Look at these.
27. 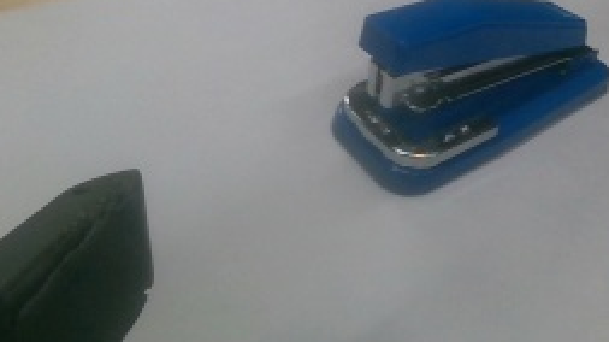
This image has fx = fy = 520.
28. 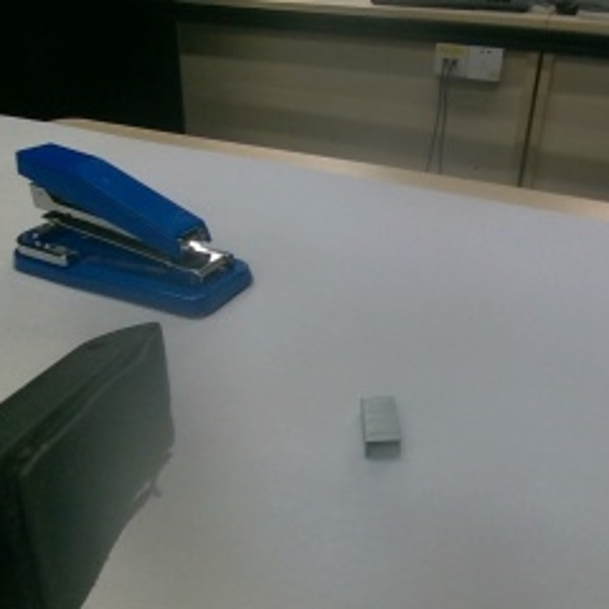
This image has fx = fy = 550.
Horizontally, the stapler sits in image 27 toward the right.
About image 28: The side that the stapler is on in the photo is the left.
